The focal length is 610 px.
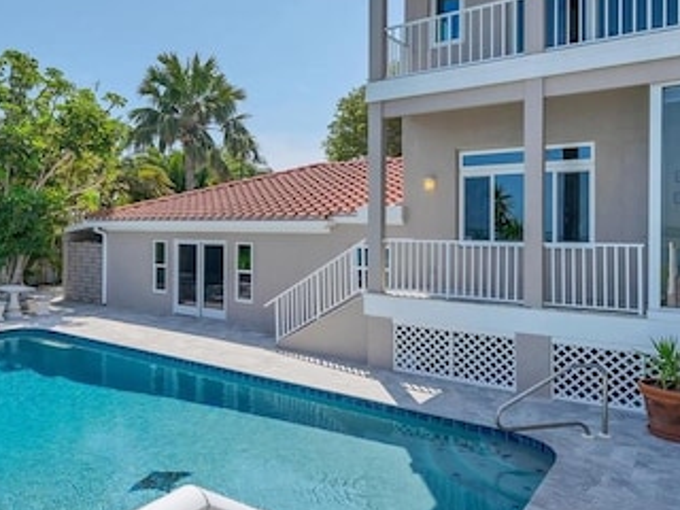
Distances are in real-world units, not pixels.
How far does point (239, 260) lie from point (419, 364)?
22.4 ft

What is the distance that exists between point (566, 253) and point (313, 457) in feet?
18.9

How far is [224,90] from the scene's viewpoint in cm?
2860

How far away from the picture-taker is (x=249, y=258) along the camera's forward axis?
55.2 feet

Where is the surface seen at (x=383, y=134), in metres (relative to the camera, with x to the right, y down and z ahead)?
(0.74, -2.30, 11.84)

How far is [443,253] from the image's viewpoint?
12415mm

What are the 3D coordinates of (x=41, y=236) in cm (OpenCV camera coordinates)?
(-929, -55, 1760)

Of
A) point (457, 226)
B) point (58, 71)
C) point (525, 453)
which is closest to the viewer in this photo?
point (525, 453)

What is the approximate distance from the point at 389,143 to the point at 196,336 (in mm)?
16185

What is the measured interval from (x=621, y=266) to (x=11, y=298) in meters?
15.3

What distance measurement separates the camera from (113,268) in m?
19.6

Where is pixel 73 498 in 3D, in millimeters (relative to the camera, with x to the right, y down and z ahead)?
(-3247, 2955, 7069)

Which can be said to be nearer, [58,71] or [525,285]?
[525,285]

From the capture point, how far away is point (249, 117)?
1196 inches

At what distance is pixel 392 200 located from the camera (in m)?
15.3

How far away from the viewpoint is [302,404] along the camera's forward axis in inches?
425

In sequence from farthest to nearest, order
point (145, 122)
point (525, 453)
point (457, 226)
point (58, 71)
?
point (145, 122)
point (58, 71)
point (457, 226)
point (525, 453)

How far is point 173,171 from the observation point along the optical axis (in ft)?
92.5

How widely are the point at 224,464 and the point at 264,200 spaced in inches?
404

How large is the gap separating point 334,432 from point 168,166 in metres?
21.1

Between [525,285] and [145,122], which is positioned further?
[145,122]

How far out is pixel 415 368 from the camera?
1206cm

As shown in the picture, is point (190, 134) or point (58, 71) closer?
point (58, 71)
